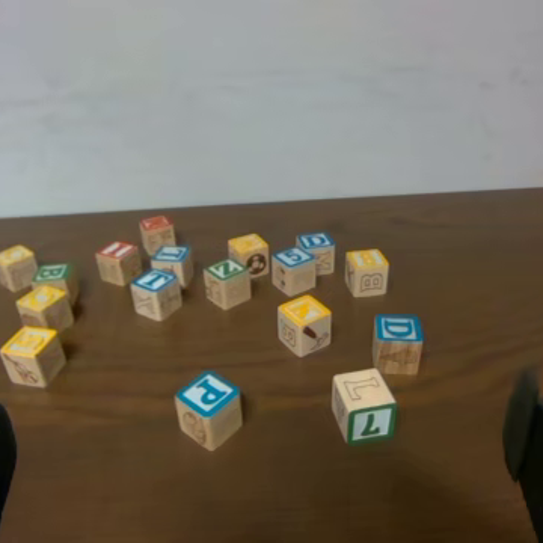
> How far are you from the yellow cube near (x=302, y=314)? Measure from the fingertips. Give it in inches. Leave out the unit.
10.7
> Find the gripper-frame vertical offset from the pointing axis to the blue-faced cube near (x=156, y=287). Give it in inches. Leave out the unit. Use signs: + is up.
-4.3
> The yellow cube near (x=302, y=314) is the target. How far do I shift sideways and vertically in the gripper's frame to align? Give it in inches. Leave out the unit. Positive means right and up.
[1.3, -4.4]
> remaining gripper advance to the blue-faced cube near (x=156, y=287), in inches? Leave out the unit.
11.4
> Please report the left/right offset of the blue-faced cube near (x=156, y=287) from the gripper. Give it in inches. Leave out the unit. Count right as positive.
-3.3
